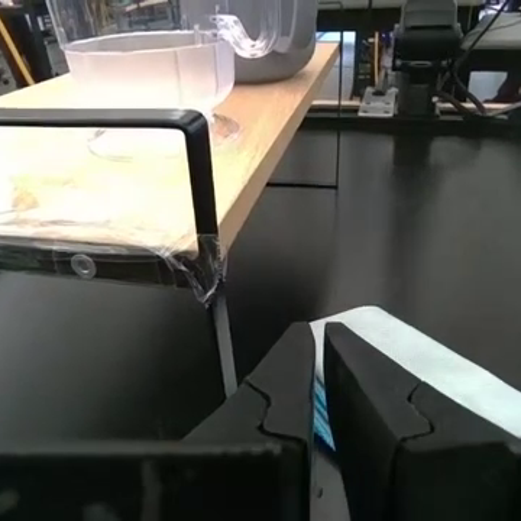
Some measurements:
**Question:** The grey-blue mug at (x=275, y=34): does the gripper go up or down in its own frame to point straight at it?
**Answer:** up

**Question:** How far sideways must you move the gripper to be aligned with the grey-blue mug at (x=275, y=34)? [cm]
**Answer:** 1.1 cm left

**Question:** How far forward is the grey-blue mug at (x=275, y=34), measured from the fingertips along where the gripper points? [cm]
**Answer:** 20.2 cm

